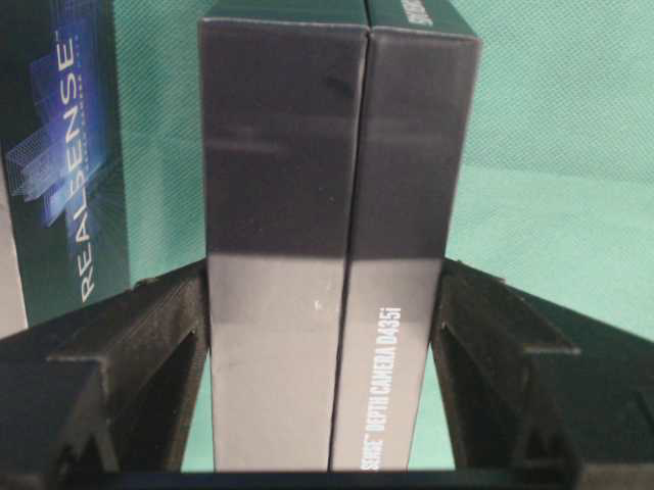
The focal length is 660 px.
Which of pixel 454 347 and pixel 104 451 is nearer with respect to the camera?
pixel 104 451

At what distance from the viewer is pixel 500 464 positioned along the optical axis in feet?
0.382

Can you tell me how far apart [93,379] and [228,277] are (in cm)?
5.7

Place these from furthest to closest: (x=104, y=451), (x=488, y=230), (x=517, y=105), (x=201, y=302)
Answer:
(x=488, y=230), (x=517, y=105), (x=201, y=302), (x=104, y=451)

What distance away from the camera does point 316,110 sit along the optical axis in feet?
0.404

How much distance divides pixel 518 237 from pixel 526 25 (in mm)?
78

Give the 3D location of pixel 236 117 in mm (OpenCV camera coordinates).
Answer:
(-16, -25, 124)

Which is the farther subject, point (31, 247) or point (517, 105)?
point (517, 105)

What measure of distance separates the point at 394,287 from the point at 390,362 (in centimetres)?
2.1

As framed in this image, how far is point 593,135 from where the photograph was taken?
0.236 m

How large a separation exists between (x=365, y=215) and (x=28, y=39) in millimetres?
96

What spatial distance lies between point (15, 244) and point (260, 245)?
6.7 cm

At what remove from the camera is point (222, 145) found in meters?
0.127

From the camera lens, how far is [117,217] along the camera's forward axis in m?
0.245

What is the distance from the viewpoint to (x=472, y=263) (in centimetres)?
26.0

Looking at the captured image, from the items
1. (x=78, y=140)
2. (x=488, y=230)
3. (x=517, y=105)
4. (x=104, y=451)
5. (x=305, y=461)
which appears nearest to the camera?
(x=104, y=451)

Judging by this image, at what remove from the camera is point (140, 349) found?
0.349 ft

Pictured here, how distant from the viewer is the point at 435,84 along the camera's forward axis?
121mm

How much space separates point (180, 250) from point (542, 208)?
0.140 meters

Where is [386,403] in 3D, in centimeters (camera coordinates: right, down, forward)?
(1.5, 3.7, 16.0)

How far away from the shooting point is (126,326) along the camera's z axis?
0.105 meters

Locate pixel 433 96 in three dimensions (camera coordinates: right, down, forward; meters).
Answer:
(0.020, -0.029, 0.123)

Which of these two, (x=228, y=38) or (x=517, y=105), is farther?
(x=517, y=105)
